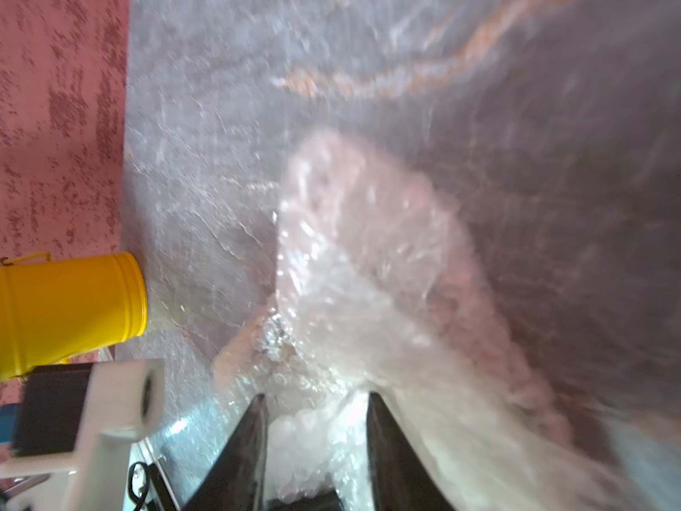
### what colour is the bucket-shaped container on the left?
it's bright yellow.

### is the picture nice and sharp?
no, it's a bit blurry

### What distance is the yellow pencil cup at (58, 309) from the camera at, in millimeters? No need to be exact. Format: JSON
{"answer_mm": 235}

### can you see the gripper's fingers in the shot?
yes, at the bottom

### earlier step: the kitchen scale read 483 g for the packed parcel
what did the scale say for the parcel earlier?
it read 483 g.

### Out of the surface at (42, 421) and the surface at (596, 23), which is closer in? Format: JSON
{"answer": "surface at (596, 23)"}

